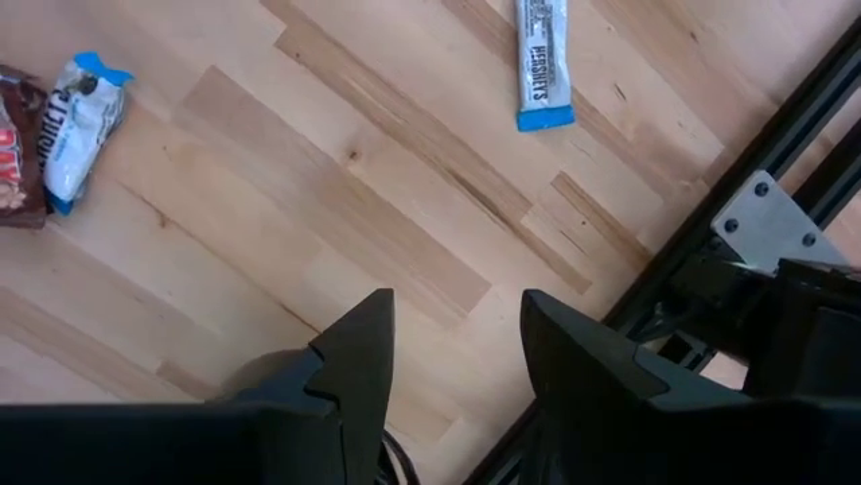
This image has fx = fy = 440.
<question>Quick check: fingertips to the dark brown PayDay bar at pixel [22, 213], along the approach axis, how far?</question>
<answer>12.4 centimetres</answer>
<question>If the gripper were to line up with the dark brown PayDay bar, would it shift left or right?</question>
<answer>left</answer>
